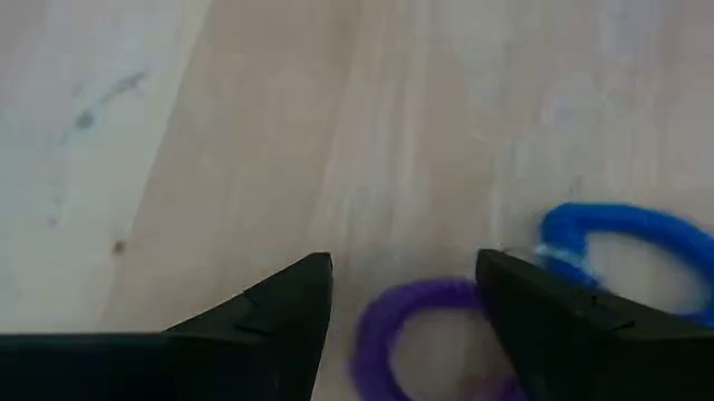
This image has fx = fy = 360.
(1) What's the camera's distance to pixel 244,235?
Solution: 0.115 meters.
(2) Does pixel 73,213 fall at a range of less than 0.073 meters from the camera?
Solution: No.
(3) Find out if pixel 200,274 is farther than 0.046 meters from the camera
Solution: Yes.
